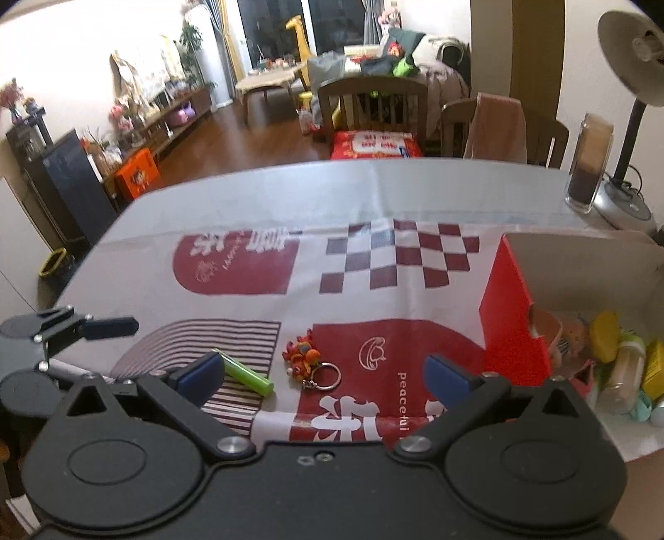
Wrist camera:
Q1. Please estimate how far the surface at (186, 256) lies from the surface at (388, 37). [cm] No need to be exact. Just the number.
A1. 411

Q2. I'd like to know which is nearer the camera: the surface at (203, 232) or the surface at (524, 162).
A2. surface at (203, 232)

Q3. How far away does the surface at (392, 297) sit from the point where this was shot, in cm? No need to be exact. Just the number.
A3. 34

